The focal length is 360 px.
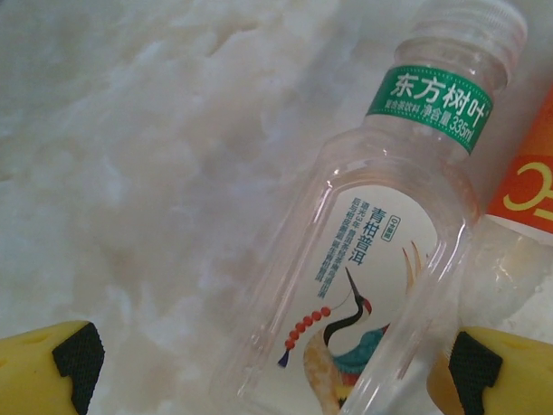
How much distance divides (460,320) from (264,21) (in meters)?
0.167

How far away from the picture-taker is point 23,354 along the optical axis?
0.071 meters

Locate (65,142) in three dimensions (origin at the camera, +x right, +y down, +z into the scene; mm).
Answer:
(-113, -35, 188)

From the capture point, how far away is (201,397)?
0.572 feet

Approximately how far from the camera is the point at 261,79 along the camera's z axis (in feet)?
0.569

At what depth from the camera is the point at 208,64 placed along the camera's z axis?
0.581ft

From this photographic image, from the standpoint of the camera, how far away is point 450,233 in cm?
10.9

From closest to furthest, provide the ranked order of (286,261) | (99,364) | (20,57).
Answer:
1. (99,364)
2. (286,261)
3. (20,57)

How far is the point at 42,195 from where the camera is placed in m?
0.189

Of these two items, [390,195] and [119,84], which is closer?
[390,195]

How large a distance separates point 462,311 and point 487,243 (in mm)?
32

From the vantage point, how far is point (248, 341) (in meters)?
0.172

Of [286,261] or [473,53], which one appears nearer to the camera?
[473,53]

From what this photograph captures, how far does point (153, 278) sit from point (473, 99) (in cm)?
15.8

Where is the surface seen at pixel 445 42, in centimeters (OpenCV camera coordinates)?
(5.5, -5.4, 11.6)

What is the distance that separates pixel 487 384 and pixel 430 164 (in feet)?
0.206

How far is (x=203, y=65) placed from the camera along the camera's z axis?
0.583 ft

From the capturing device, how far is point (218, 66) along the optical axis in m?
0.177

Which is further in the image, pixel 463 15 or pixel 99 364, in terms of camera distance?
pixel 463 15

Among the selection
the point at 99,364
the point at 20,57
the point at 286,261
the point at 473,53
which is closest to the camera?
the point at 99,364

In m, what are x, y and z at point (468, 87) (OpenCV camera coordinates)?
(0.061, -0.038, 0.114)

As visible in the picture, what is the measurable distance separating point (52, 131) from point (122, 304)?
0.100 meters

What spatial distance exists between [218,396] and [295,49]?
174 millimetres
